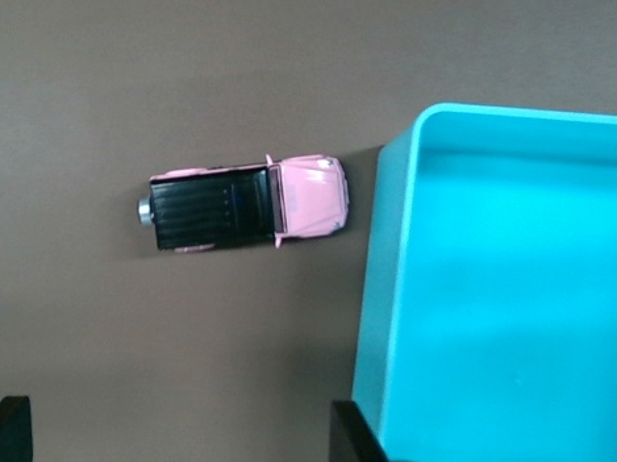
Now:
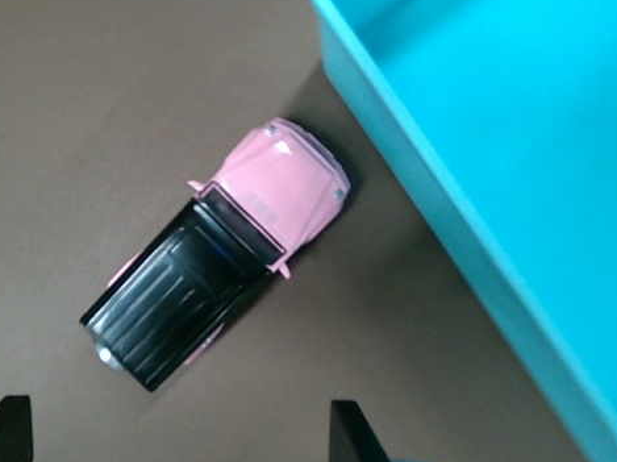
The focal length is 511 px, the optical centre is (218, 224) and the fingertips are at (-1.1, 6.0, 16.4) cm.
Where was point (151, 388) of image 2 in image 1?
[161, 247]
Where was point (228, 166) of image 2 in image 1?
[291, 163]
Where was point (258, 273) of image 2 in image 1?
[267, 231]
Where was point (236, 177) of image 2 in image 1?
[291, 172]
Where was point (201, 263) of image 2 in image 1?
[243, 203]
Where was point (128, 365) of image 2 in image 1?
[158, 225]
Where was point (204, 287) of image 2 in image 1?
[234, 216]
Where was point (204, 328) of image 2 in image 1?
[218, 236]
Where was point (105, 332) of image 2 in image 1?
[159, 198]
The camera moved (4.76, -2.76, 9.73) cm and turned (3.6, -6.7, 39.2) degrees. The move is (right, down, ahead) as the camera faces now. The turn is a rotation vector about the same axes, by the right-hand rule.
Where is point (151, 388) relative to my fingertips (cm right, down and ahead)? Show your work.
In image 1: (161, 247)
Lens distortion: small
With the camera's turn undone = (161, 247) rotated by (-3.6, 6.7, -39.2) degrees = (254, 288)
Disparity in x = 254 − 151 = 103 px
Pixels from centre = 254 − 218 = 36 px
Depth = (focal length × move right − pixels from centre × move ahead) ÷ disparity = (511 × 4.76 − 36 × 9.73) ÷ 103 = (2432.36 − 350.28) ÷ 103 = 2082.08 ÷ 103 = 20.2 cm
Right of the camera = (x − centre x) × depth ÷ focal length = (151 − 218) × 20.2 ÷ 511 = -2.6 cm
Down from the camera = (y − centre y) × depth ÷ focal length = (388 − 224) × 20.2 ÷ 511 = 6.5 cm
Offset = (right, down, depth) − fingertips = (-2.6, 6.5, 20.2) − (-1.1, 6.0, 16.4) = (-1.5, 0.5, 3.8) cm
Would the fingertips close on that exact spot? no
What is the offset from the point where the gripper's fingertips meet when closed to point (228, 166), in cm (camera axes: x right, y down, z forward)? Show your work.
In image 1: (291, 163)
Lens distortion: small
With the camera's turn undone = (291, 163) rotated by (-3.6, 6.7, -39.2) degrees = (302, 140)
Disparity in x = 302 − 228 = 74 px
Pixels from centre = 302 − 218 = 84 px
Depth = (focal length × move right − pixels from centre × move ahead) ÷ disparity = (511 × 4.76 − 84 × 9.73) ÷ 74 = (2432.36 − 817.32) ÷ 74 = 1615.04 ÷ 74 = 21.8 cm
Right of the camera = (x − centre x) × depth ÷ focal length = (228 − 218) × 21.8 ÷ 511 = 0.4 cm
Down from the camera = (y − centre y) × depth ÷ focal length = (166 − 224) × 21.8 ÷ 511 = -2.5 cm
Offset = (right, down, depth) − fingertips = (0.4, -2.5, 21.8) − (-1.1, 6.0, 16.4) = (1.5, -8.5, 5.4) cm
Would the fingertips close on that exact spot? no
